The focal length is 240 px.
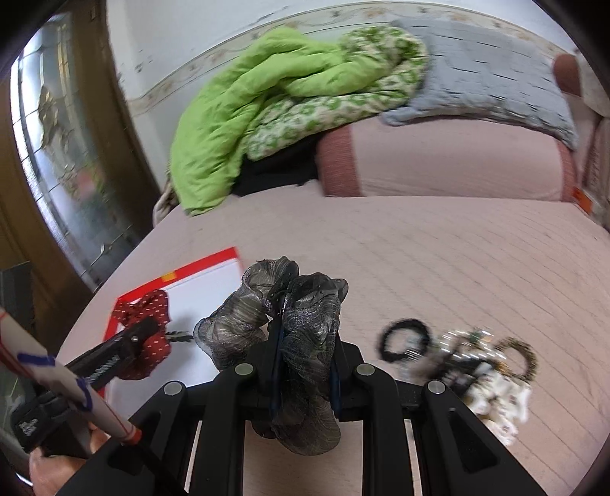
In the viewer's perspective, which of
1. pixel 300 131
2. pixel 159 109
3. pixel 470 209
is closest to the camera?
pixel 470 209

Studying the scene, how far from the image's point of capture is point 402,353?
0.695 feet

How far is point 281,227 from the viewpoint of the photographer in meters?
0.468

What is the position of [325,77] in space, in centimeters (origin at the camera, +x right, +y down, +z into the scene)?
(6.1, -45.4, 44.0)

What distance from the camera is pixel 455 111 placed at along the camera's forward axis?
373 millimetres

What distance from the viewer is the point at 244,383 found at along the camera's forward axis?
0.070 meters

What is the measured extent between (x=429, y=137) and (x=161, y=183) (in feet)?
3.784

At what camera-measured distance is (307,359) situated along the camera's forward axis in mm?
88

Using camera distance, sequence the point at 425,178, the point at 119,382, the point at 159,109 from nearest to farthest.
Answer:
the point at 119,382 < the point at 425,178 < the point at 159,109

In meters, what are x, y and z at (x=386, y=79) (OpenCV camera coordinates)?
(0.200, -0.425, 0.392)

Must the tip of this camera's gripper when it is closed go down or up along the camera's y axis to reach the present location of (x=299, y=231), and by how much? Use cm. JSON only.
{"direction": "up", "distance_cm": 9.5}

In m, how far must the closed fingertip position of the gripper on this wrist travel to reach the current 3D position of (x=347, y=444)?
0.134

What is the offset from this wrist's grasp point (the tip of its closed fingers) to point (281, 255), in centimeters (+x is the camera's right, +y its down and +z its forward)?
(-3.4, -4.9, 26.8)

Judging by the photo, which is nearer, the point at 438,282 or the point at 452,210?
the point at 438,282

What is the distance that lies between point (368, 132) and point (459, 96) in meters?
0.257

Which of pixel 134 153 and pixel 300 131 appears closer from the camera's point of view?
pixel 300 131

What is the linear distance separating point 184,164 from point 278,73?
36.6 cm

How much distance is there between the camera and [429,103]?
1.236ft

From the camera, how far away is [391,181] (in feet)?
1.641

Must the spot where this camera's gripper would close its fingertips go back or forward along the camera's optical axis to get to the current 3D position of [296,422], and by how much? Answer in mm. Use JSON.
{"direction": "back", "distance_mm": 50}

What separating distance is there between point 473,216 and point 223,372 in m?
0.484

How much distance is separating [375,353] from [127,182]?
1.155m

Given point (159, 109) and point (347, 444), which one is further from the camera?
point (159, 109)

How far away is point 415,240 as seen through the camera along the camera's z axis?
1.146ft

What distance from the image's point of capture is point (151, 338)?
0.177 meters

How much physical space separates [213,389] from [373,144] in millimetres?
554

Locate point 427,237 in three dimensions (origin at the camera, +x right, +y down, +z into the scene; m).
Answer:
(0.211, -0.042, 0.348)
